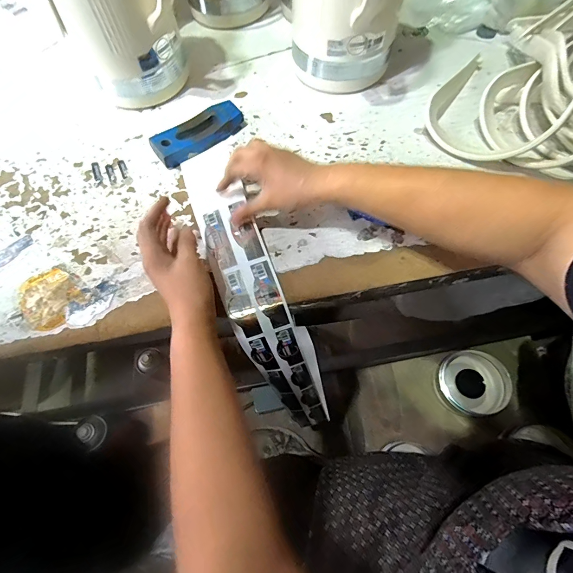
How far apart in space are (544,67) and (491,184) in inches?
10.42

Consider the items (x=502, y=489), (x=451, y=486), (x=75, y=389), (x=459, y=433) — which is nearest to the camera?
(x=502, y=489)

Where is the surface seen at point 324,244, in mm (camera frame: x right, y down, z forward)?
(47, -52, 426)

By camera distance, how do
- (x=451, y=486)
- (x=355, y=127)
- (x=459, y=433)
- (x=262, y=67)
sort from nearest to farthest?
(x=451, y=486), (x=355, y=127), (x=262, y=67), (x=459, y=433)

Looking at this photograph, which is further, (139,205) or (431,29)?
(431,29)

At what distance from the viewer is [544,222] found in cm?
30.3

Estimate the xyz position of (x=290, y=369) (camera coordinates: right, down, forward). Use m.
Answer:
(0.005, 0.117, 0.485)

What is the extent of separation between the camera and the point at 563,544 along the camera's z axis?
0.717 ft

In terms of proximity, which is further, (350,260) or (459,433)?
(459,433)

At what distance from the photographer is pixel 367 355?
889mm

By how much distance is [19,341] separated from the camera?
0.374m

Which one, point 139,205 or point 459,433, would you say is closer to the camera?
point 139,205

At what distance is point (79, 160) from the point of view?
1.627ft

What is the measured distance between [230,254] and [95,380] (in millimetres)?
827

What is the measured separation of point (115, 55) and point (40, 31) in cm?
35.5

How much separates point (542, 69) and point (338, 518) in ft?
1.978

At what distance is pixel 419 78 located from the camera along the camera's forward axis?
55.3 cm

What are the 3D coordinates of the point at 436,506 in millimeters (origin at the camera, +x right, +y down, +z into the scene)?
(166, 245, 387)

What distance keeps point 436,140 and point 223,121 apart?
0.303 metres

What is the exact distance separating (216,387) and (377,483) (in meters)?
0.244

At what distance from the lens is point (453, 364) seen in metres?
0.894

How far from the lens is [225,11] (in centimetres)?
60.8

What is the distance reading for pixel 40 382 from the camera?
88.8 cm
